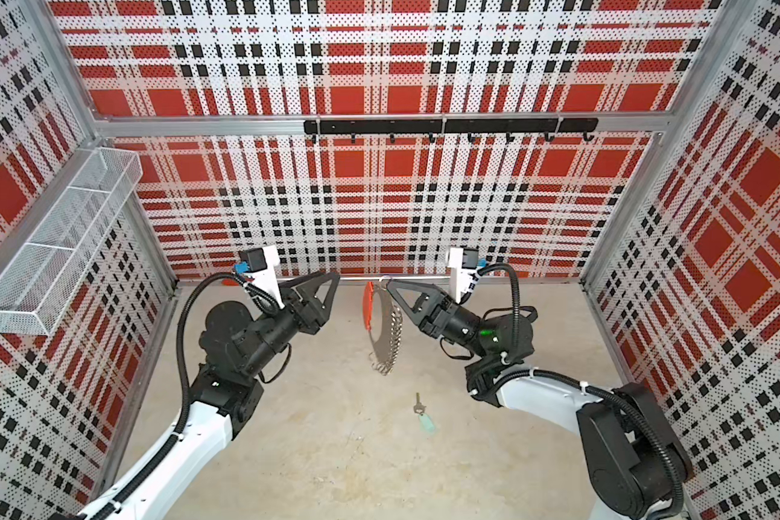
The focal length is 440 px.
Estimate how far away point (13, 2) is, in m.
0.74
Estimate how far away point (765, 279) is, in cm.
72.9
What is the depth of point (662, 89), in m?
0.89
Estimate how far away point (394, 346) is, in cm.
72.3
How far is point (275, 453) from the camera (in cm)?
92.3
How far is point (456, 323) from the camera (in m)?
0.70
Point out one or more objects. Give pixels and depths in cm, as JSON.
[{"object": "black hook rail", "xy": [353, 127], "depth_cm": 90.9}, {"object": "white wire mesh basket", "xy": [29, 297], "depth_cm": 69.7}, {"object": "small key with teal tag", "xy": [419, 408], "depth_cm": 99.3}]
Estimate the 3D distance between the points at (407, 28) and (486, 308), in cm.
53.5
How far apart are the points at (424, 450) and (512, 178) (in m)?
0.67
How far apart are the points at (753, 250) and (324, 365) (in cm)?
84.9
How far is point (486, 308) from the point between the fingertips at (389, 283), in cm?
15.8
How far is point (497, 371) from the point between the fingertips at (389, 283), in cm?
21.8
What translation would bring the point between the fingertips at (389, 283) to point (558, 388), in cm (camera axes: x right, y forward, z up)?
21.7, -11.6, -15.1
